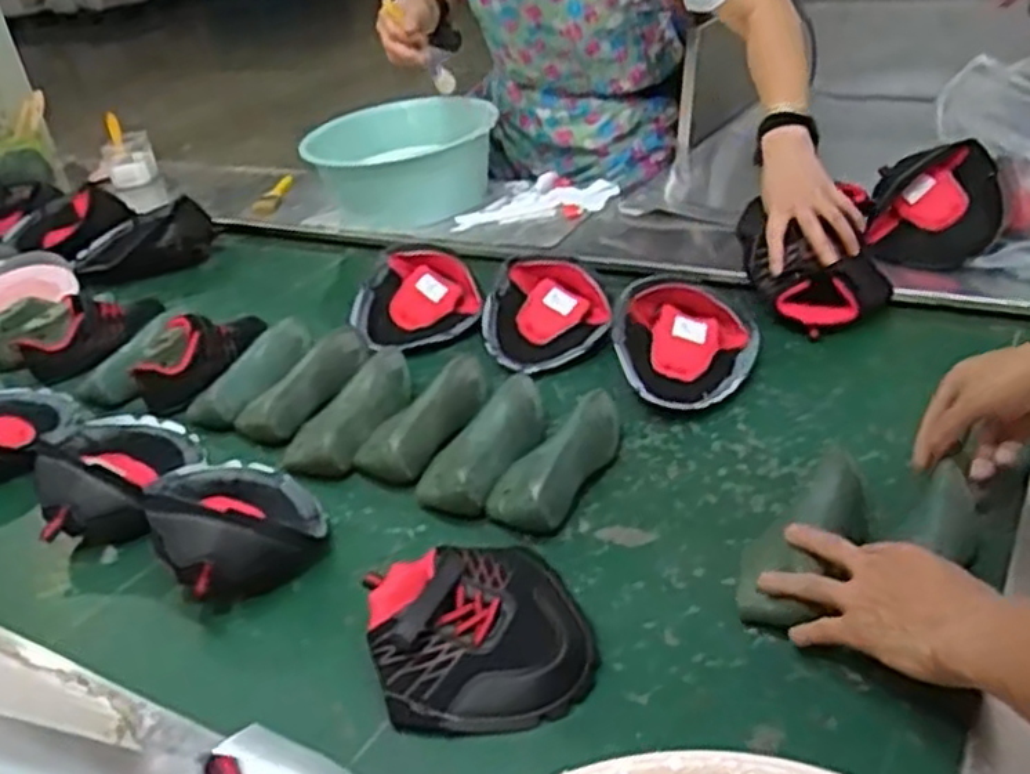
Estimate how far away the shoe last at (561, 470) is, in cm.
88.4
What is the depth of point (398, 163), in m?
1.519
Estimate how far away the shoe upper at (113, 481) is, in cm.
95.6
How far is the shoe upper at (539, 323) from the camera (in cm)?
112.0
